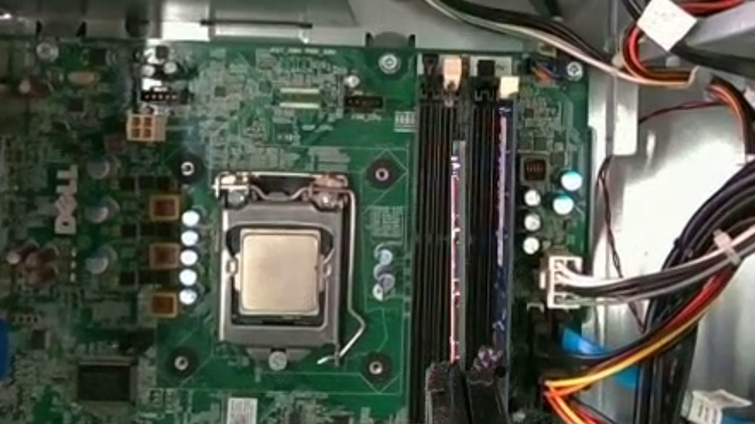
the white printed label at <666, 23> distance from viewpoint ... 7.8 inches.
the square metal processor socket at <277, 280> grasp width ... 1.2 inches.
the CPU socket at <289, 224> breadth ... 1.9 inches.
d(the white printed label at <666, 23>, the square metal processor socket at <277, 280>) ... 6.5 inches.
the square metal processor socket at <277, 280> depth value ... 10.1 inches.
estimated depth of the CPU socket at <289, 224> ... 10.2 inches.
